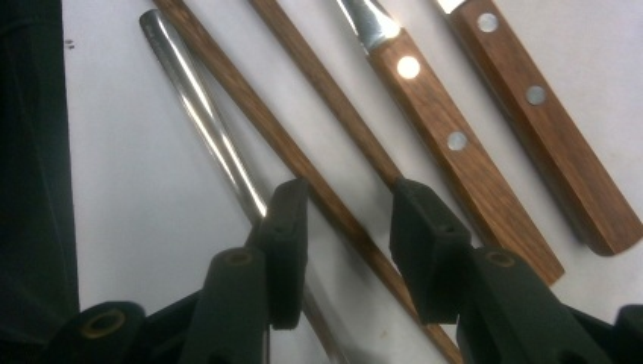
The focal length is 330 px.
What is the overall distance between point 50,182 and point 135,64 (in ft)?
0.242

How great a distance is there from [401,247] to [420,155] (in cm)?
4.0

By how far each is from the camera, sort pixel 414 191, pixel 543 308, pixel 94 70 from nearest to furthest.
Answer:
pixel 543 308, pixel 414 191, pixel 94 70

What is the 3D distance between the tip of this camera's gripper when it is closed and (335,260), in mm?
20

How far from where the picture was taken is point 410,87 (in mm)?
98

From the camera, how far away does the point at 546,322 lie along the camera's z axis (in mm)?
50

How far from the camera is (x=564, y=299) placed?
12.1 centimetres

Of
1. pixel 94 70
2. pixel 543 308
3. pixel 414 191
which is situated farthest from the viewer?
pixel 94 70

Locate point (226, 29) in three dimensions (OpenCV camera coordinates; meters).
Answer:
(-0.030, -0.050, 0.106)

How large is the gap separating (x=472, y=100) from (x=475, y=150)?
21mm

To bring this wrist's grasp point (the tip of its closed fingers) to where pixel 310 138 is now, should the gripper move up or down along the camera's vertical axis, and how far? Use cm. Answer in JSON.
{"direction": "up", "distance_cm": 2.3}

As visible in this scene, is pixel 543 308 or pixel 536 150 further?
pixel 536 150

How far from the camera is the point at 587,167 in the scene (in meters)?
0.105

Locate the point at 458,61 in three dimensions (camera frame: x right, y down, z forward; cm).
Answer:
(4.7, -4.1, 11.0)

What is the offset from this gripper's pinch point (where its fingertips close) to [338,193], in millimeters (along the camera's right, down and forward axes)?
(-3, -5, 1)

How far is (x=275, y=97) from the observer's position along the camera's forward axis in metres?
0.109

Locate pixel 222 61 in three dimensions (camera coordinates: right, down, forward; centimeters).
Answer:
(-3.1, -3.9, 10.5)

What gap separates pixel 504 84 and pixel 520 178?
0.035 metres

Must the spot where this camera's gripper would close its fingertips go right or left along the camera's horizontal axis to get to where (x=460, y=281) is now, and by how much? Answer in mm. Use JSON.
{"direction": "right", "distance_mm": 21}

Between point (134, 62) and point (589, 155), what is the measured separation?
150 mm

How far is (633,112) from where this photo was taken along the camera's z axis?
0.376 ft

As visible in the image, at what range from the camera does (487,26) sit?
0.100 meters

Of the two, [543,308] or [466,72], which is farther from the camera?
[466,72]

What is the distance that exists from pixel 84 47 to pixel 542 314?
139 millimetres

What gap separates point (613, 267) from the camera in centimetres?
12.1

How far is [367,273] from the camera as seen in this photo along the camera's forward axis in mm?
117
